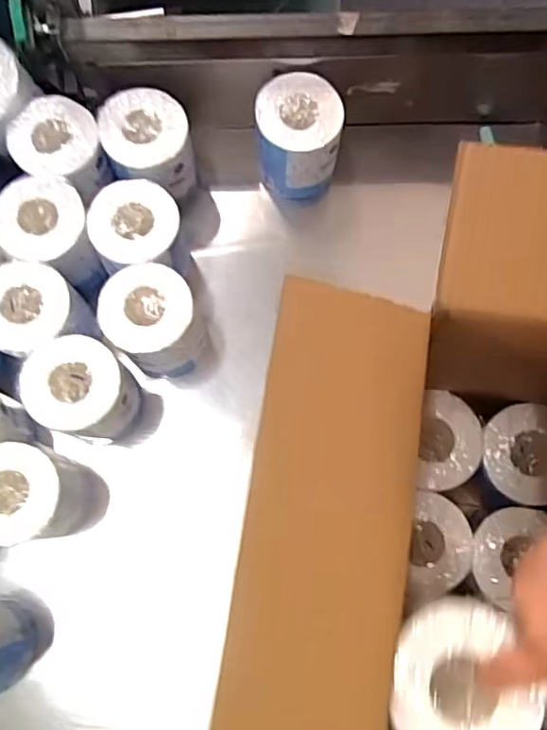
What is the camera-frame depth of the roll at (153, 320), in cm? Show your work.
Edges: (155, 263), (155, 377)
Real size across the view ≈ 12.8 cm
Size in pixels = 377 - 263 = 114 px
Focal length ≈ 590 px
Depth = focal length × real size / size in pixels = 590 × 12.8 / 114 = 66.2 cm
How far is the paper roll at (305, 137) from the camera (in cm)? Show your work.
Edges: (299, 71), (299, 204)
Real size across the view ≈ 16.1 cm
Size in pixels = 204 - 71 = 133 px
Depth = focal length × real size / size in pixels = 590 × 16.1 / 133 = 71.4 cm
